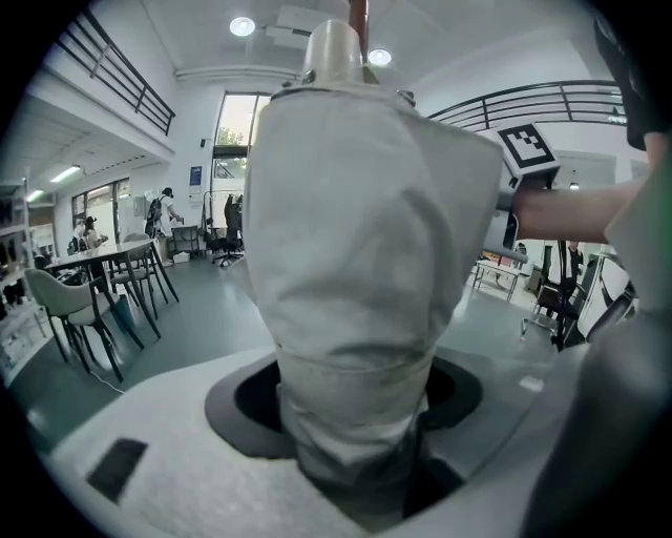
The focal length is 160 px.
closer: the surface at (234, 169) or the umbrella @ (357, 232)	umbrella @ (357, 232)
